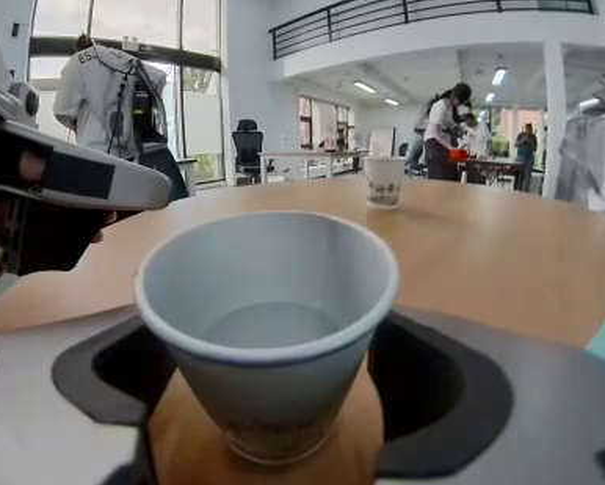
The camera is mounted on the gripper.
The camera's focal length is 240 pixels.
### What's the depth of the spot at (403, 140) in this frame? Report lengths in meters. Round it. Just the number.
6.4

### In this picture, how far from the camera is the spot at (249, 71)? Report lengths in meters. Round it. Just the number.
4.0

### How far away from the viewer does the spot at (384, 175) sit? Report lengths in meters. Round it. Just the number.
0.4

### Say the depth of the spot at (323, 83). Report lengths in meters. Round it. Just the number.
5.1

